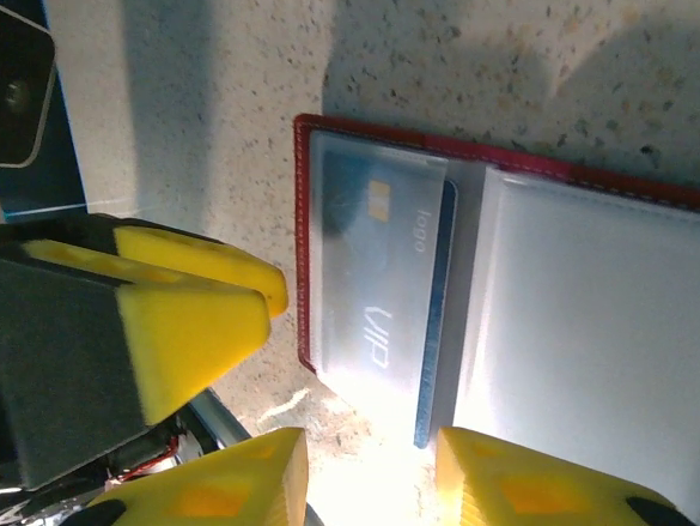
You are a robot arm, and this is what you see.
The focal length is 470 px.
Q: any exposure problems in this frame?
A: Yes, blown out at the bottom centre
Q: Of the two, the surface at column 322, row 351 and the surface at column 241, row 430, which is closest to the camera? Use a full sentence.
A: In the depth comparison of the surface at column 322, row 351 and the surface at column 241, row 430, the closer one is the surface at column 322, row 351.
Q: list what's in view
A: Yellow gripper fingers, a black part with yellow tips on the left, a red-edged card holder with clear sleeves, a card in one sleeve, a speckled surface, and a dark object at the top left.
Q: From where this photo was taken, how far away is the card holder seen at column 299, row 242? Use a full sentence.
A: From where the picture was taken, the card holder seen at column 299, row 242 is about 18.1 centimetres away.
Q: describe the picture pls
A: A wrist camera view of yellow gripper fingers near an open red-edged card holder with a VIP card in a clear sleeve, lying on a speckled stone-like surface.
